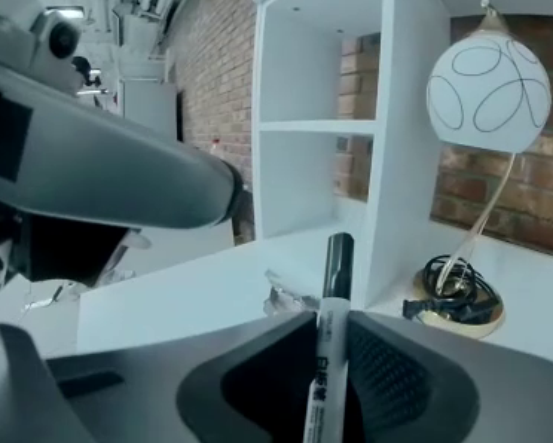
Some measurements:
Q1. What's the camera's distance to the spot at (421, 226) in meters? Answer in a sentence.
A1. Seen from the camera, the spot at (421, 226) lies at a depth of 0.350 metres.

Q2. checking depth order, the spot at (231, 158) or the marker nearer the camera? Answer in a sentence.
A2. Of the spot at (231, 158) and the marker, the camera is closer to the marker.

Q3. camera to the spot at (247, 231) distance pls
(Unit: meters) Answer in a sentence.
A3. The estimated depth of the spot at (247, 231) from the camera is 1.152 metres.

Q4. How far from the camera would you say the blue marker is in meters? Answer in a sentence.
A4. No blue marker in view, so I can't say.

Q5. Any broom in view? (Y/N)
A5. N

